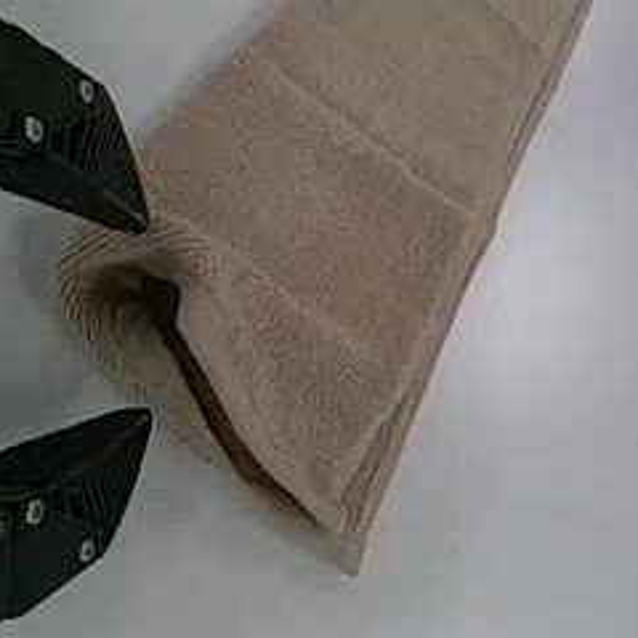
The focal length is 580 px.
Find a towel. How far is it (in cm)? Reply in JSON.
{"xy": [264, 312], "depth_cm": 24.3}
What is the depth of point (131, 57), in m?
0.272
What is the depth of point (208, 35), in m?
0.298
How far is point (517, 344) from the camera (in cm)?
31.7
